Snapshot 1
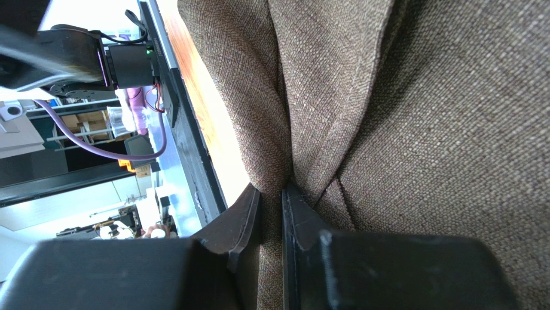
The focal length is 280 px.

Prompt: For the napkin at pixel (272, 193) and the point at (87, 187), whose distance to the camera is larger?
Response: the point at (87, 187)

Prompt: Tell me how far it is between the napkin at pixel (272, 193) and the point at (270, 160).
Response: 1.6 cm

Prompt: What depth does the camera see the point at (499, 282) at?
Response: 3.0 cm

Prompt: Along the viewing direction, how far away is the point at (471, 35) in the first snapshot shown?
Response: 6.4 cm

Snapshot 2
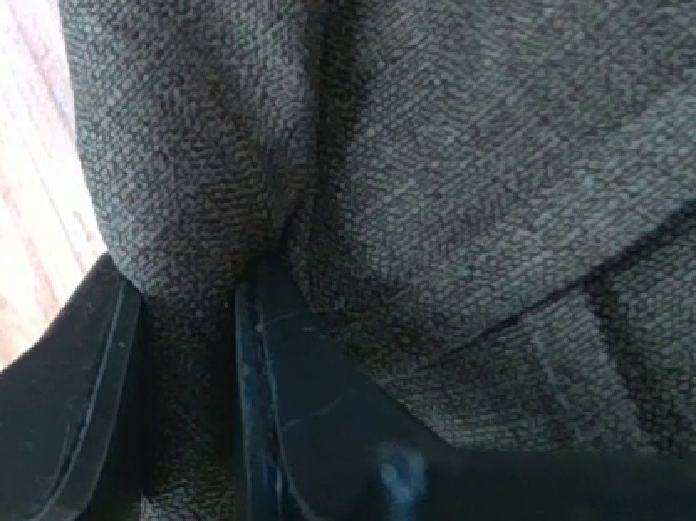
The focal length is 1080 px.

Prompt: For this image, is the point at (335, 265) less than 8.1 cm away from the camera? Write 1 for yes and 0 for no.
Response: 0

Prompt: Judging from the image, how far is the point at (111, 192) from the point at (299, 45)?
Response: 2.8 cm

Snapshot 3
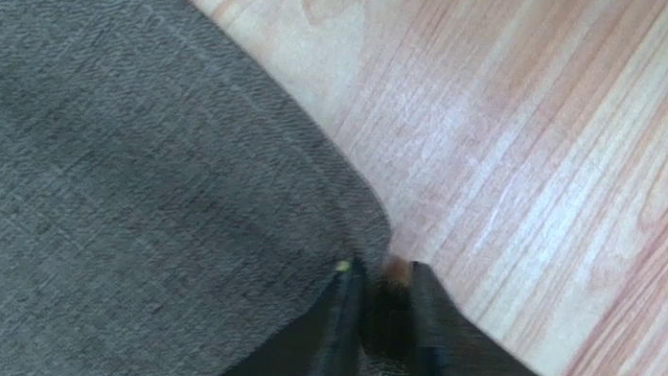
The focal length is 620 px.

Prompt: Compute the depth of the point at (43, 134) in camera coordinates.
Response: 14.9 cm

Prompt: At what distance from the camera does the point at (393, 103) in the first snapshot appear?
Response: 8.5 cm

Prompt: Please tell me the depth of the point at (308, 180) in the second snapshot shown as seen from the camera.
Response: 13.8 cm

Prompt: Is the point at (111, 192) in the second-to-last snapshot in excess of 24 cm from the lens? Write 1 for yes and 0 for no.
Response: 0

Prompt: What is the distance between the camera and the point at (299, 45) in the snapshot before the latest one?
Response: 12.8 cm

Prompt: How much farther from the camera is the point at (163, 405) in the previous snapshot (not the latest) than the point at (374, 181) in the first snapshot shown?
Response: 2.8 cm

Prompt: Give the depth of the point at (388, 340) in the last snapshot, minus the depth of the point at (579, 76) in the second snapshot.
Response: 3.5 cm

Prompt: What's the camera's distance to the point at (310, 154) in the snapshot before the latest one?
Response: 13.4 cm

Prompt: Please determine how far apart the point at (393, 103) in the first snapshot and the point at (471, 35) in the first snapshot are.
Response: 2.6 cm

